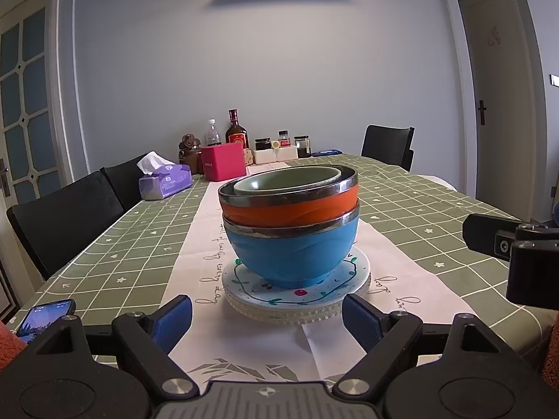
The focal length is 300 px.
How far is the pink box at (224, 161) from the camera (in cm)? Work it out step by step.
Physical span: about 15.2 cm
Edge pixels: (202, 165), (244, 158)
Span in pixels = sqrt((244 - 202)^2 + (165 - 158)^2) = 43 px
Distance from the camera = focal length * physical span / span in pixels = 300 * 15.2 / 43 = 106.0 cm
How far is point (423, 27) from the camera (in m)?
1.18
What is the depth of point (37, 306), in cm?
29.4
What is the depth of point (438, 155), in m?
1.43
